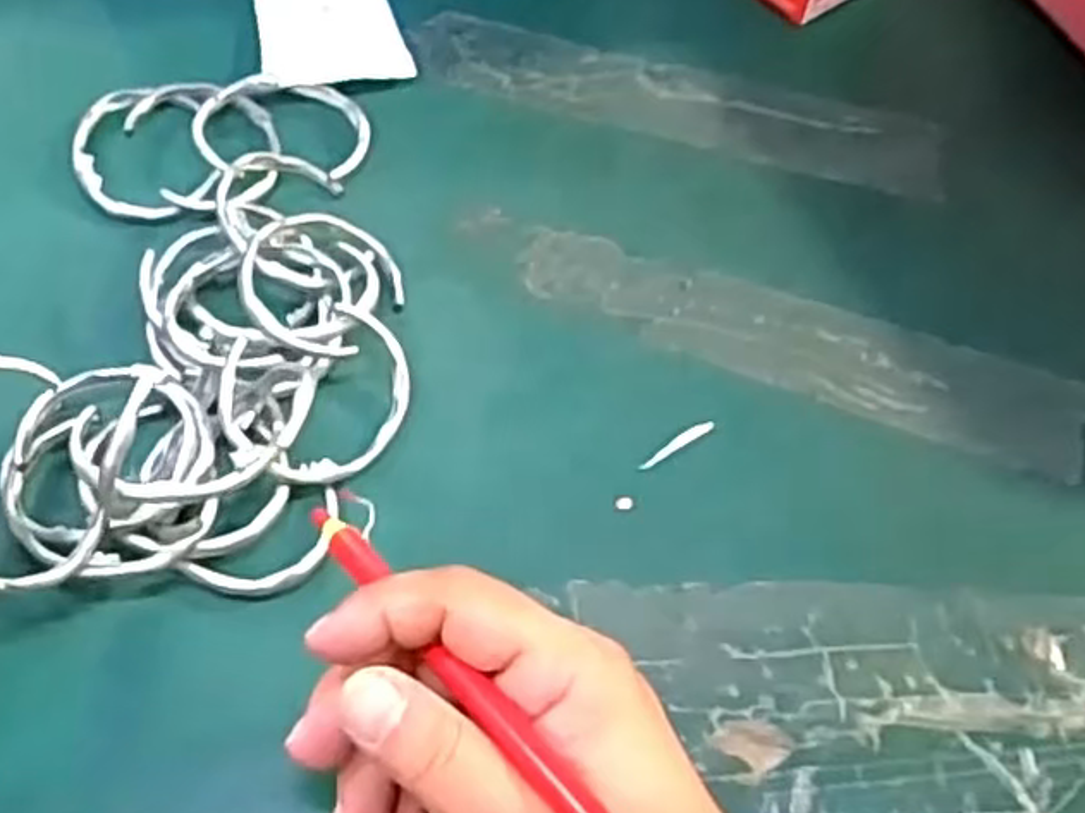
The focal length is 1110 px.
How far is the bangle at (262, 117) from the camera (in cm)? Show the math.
Edge pixels: (197, 113), (371, 147)
Physical span: about 7.0 cm
Span in the image = sqrt((371 - 197)^2 + (147 - 113)^2) = 177 px
Distance = focal length * physical span / span in the image = 1110 * 7.0 / 177 = 43.9 cm
